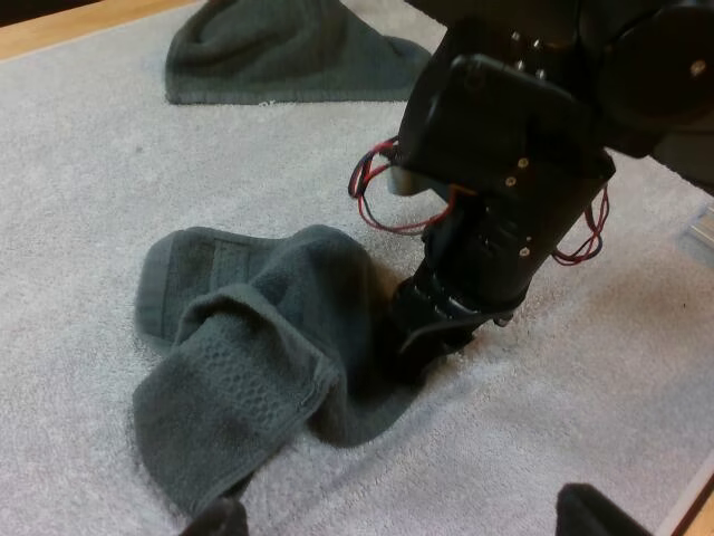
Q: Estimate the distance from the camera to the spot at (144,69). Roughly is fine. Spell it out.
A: Fifty-nine centimetres
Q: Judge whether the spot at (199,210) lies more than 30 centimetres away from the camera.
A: Yes
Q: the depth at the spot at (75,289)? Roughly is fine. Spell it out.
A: Forty-four centimetres
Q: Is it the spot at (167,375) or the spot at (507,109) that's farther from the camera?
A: The spot at (167,375)
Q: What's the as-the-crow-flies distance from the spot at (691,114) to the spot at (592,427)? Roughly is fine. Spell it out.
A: Twenty-four centimetres
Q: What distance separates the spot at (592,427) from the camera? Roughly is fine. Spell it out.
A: Forty-three centimetres
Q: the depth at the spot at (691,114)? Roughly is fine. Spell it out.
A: Twenty-five centimetres
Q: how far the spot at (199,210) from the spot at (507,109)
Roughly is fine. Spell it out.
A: Twenty-nine centimetres
